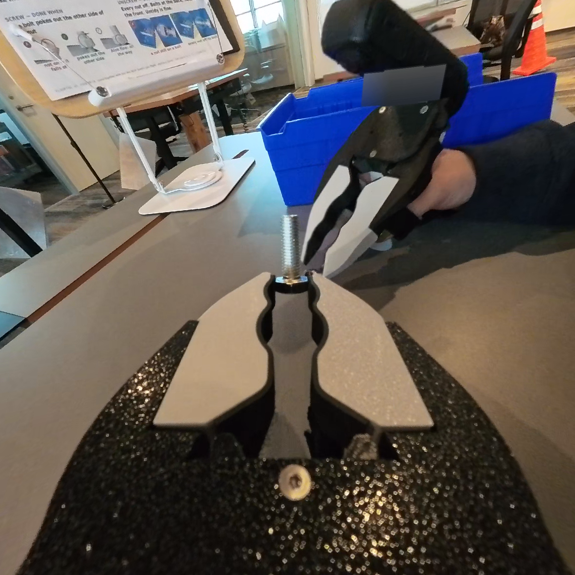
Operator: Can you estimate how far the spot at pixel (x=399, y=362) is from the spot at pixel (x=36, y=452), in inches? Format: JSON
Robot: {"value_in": 9.8}
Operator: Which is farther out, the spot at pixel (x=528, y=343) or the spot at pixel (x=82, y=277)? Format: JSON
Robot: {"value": "spot at pixel (x=82, y=277)"}
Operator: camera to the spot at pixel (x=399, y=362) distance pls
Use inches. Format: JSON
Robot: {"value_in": 3.1}
